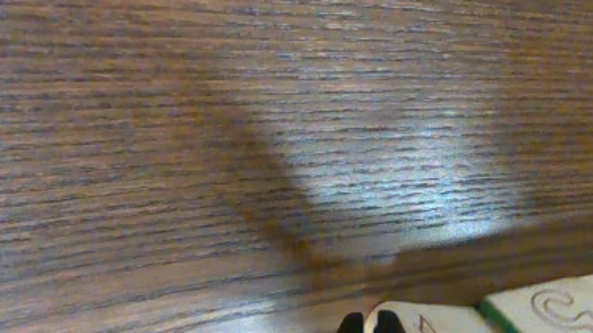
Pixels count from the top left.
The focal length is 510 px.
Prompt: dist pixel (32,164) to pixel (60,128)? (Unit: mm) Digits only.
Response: 7

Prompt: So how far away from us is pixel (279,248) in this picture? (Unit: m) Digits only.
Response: 0.096

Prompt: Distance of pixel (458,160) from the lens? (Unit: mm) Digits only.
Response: 101

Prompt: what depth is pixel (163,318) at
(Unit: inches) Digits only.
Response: 3.7

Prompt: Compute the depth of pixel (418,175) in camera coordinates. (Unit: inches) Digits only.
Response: 3.9

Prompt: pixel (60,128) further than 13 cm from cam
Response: No.

